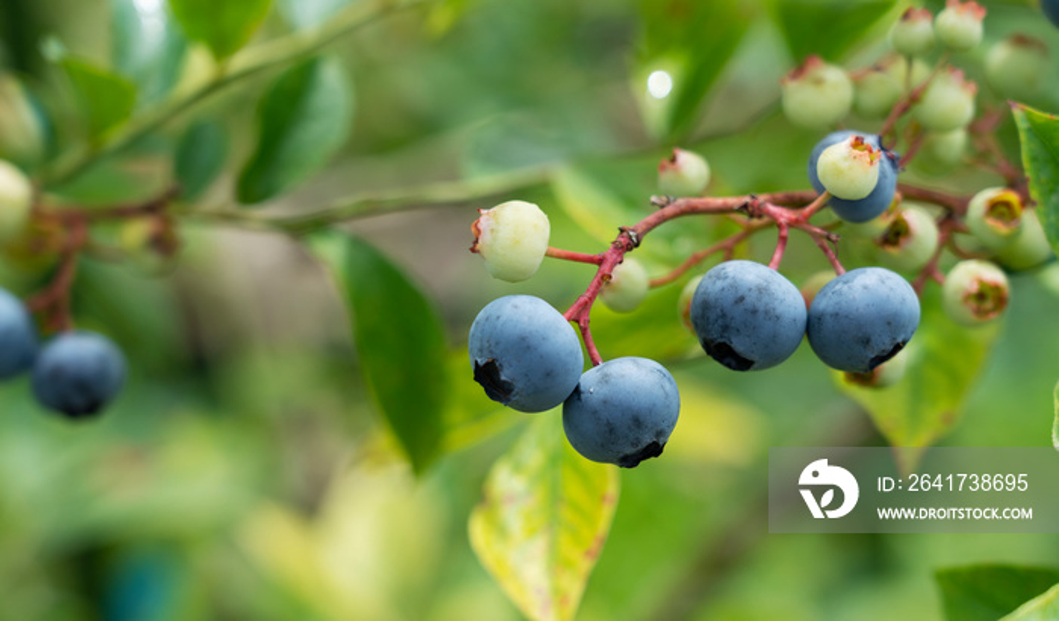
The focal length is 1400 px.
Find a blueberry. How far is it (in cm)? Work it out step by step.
Pixel: (525, 353)
Edges: (486, 306), (563, 400)
Size in pixels = √((563 − 486)² + (400 − 306)²) = 122 px
Real size ≈ 1.5 cm
Distance = focal length × real size ÷ size in pixels = 1400 × 1.5 ÷ 122 = 17.2 cm
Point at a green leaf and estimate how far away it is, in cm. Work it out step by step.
Pixel: (391, 340)
Edges: (342, 234), (436, 455)
Size in pixels = √((436 − 342)² + (455 − 234)²) = 240 px
Real size ≈ 4.2 cm
Distance = focal length × real size ÷ size in pixels = 1400 × 4.2 ÷ 240 = 24.5 cm
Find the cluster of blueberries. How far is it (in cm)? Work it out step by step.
Pixel: (719, 320)
Edges: (498, 402), (891, 271)
Size in pixels = √((891 − 498)² + (402 − 271)²) = 414 px
Real size ≈ 5.1 cm
Distance = focal length × real size ÷ size in pixels = 1400 × 5.1 ÷ 414 = 17.2 cm
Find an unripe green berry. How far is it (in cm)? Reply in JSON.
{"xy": [512, 240], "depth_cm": 17.3}
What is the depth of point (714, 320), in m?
0.172
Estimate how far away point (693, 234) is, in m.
0.246
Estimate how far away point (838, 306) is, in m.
0.173
